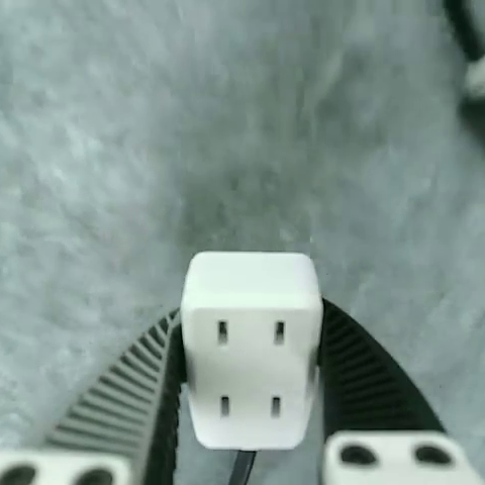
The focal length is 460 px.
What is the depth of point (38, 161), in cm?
12.5
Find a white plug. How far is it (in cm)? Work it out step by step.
Position in the image: (252, 305)
Edge pixels: (185, 350), (317, 352)
Size in pixels = √((317 - 185)² + (352 - 350)²) = 132 px
Actual size ≈ 3.4 cm
Depth = focal length · actual size / size in pixels = 460 · 3.4 / 132 = 11.8 cm
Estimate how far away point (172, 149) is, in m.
0.124
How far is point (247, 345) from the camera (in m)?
0.118
